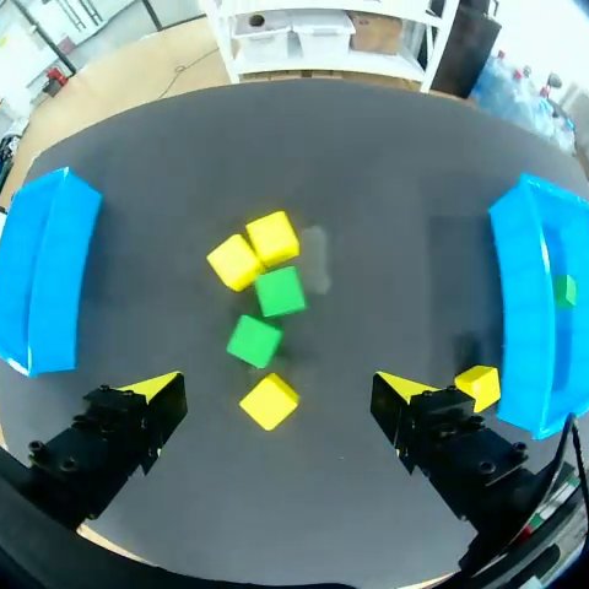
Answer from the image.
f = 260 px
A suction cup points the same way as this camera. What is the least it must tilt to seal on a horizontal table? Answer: ~9°
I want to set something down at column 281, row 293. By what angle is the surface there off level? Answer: ~2°
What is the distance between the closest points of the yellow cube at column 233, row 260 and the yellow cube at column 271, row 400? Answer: ~6.6 cm
